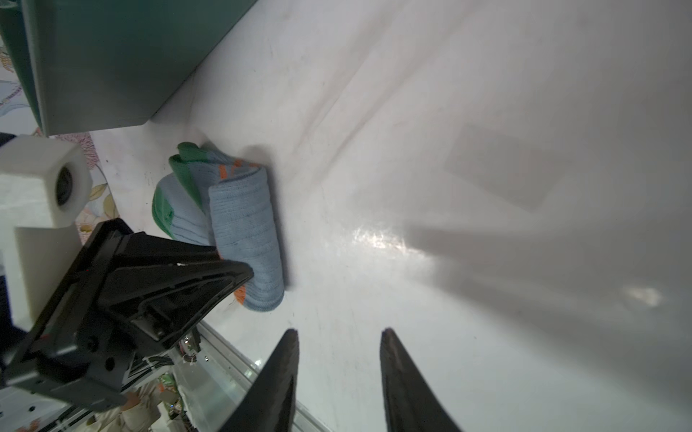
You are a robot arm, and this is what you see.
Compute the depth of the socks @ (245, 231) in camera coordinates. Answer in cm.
15.0 cm
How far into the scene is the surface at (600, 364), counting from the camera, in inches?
3.1 in
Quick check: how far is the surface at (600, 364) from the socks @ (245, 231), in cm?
16.3 cm
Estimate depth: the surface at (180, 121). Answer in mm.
225 mm
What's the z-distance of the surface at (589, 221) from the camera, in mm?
71 mm
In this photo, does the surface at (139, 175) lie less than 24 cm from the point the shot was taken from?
nope
